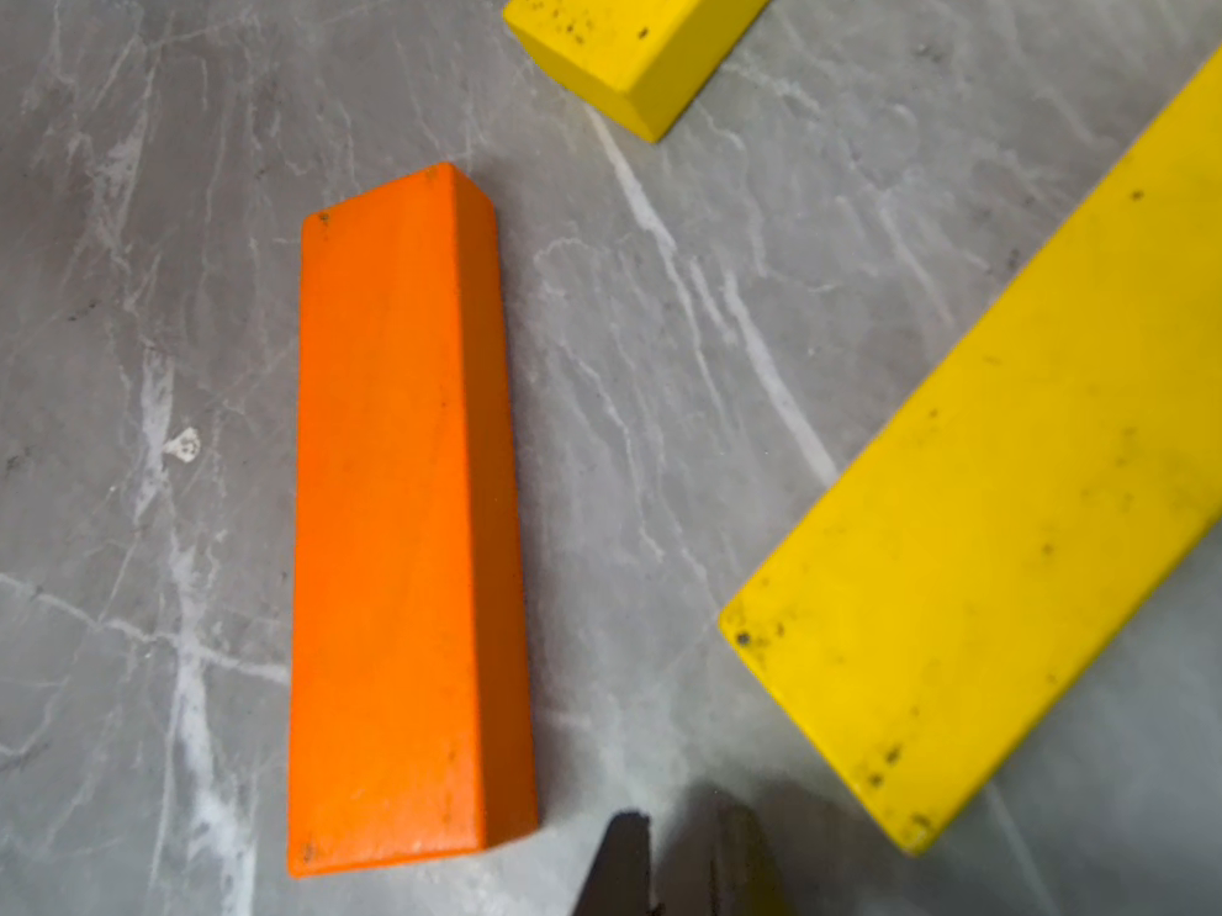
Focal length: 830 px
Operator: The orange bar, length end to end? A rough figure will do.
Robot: Roughly 9 centimeters.
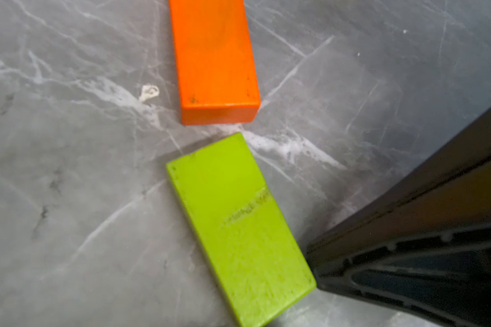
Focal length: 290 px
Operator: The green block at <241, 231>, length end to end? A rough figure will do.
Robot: Roughly 6 centimeters.
